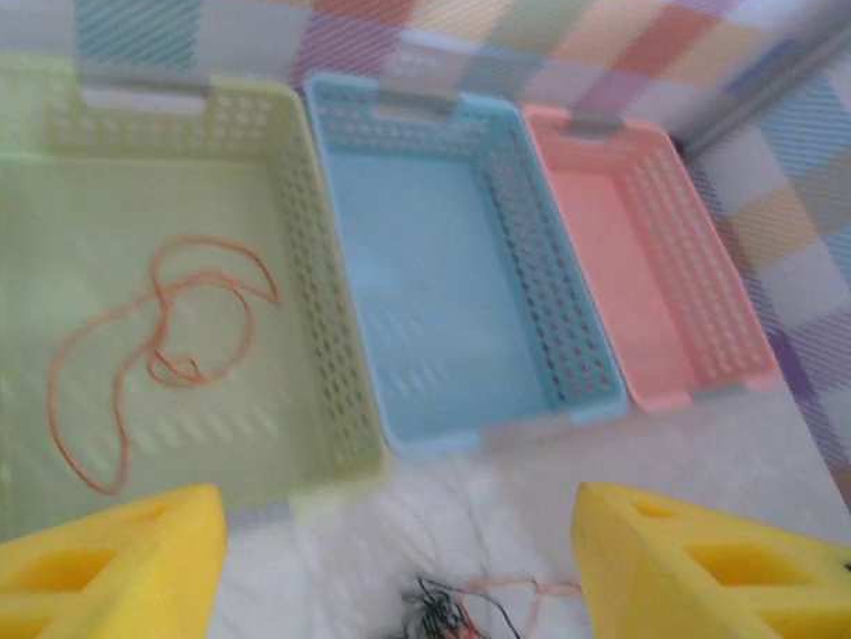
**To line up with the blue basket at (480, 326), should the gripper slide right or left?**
right

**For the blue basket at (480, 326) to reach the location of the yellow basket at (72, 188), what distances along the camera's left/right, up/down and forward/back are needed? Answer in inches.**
left 12.0, up 4.0 and back 4.0

